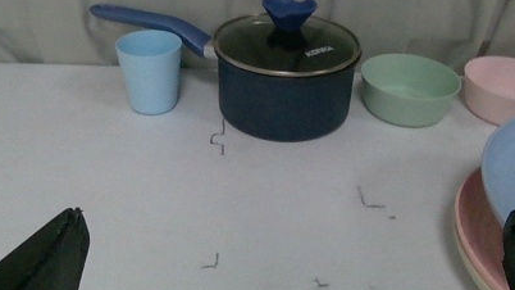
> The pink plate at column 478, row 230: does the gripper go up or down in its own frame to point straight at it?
down
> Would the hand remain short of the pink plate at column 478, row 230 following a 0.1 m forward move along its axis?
yes
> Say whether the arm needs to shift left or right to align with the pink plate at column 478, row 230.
right
